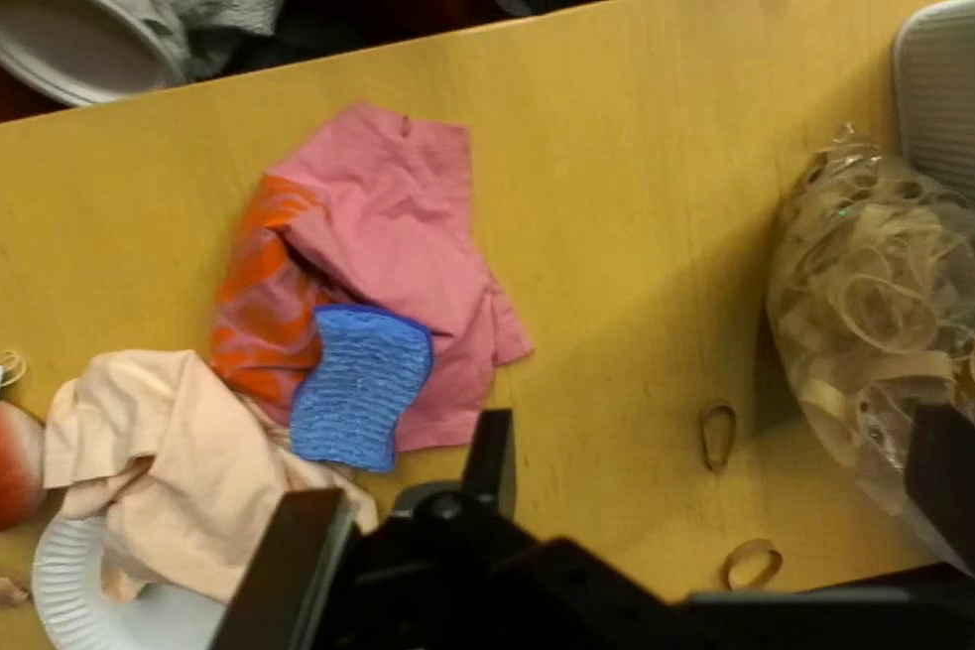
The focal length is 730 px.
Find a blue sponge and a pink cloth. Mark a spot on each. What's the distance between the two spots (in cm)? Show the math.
Blue sponge: at (362, 387), depth ≈ 42.3 cm
Pink cloth: at (397, 228), depth ≈ 44.4 cm
Gap across the image ≈ 9.7 cm
Depth gap = 44.4 - 42.3 = 2.1 cm
Total distance = sqrt(gap across the image^2 + depth gap^2) = sqrt(9.7^2 + 2.1^2) = 9.9 cm
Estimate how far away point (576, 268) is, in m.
0.493
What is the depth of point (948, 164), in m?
0.451
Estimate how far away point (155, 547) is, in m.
0.437
